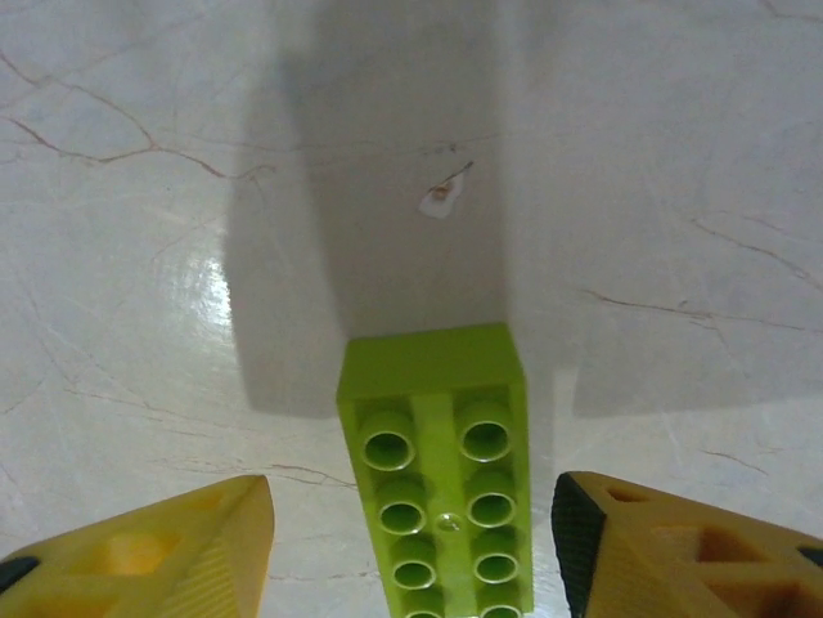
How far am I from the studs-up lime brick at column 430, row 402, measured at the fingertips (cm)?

2.3 centimetres

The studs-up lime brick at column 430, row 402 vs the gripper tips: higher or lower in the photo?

higher

